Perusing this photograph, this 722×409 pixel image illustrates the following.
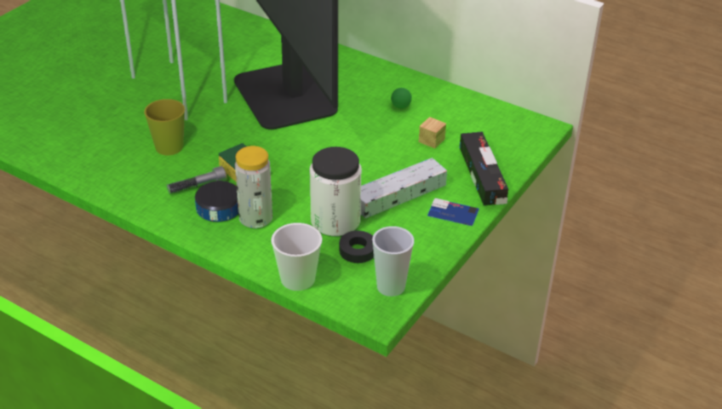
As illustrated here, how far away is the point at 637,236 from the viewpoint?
9.768 feet

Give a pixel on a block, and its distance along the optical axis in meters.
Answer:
(432, 132), 2.035 meters

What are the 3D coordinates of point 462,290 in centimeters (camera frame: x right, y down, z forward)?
(25.5, 21.4, 257.9)

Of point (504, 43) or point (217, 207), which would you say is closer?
point (217, 207)

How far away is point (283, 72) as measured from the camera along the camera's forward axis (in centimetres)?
217.4

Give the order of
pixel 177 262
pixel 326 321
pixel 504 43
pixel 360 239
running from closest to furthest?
1. pixel 326 321
2. pixel 360 239
3. pixel 504 43
4. pixel 177 262

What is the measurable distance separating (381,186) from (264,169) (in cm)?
23.9

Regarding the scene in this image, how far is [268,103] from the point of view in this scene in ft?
7.053

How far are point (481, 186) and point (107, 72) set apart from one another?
2.899 feet

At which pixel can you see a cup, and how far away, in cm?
[297,266], 168.7 cm

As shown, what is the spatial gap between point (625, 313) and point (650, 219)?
1.376 feet

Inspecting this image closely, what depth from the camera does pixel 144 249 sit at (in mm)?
2901

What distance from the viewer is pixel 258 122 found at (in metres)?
2.109

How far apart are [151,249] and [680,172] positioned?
163.7cm

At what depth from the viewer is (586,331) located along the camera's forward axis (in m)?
2.681

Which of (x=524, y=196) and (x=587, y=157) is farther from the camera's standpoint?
(x=587, y=157)

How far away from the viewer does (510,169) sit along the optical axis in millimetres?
2003

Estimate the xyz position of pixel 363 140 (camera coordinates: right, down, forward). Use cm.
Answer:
(0.4, -12.9, 207.2)

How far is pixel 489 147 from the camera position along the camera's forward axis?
1.997 meters
